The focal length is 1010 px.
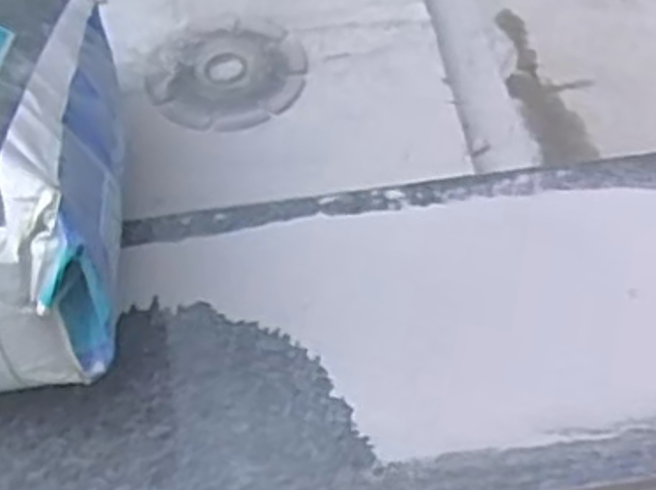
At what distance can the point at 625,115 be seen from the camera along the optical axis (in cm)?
164.0

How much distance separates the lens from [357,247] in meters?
0.579

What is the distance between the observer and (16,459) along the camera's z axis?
51.3 centimetres

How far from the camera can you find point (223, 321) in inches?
21.91

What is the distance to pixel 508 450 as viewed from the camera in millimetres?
507

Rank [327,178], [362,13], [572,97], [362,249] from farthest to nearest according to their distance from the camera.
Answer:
[572,97]
[362,13]
[327,178]
[362,249]

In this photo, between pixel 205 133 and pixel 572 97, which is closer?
pixel 205 133

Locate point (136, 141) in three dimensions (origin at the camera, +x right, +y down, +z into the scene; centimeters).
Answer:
(-12.2, -6.6, 65.3)

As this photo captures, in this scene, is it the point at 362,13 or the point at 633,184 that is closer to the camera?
the point at 633,184

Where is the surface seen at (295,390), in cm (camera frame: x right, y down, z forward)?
(-1.7, 7.6, 53.0)

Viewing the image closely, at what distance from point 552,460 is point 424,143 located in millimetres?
237

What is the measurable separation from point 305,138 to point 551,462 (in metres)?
0.268

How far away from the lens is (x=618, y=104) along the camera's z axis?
1646mm

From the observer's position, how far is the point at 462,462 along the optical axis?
502mm

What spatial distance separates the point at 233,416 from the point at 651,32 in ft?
4.606

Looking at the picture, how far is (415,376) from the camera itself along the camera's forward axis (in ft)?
1.749

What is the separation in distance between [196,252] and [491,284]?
0.553 ft

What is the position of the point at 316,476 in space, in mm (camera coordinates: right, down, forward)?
(-6, 115, 501)

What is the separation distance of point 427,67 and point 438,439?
28.4 centimetres

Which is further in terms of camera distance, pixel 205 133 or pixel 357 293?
pixel 205 133

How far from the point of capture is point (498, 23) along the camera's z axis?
174.1 centimetres

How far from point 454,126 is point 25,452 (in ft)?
1.089

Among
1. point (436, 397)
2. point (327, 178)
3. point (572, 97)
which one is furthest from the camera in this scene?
point (572, 97)
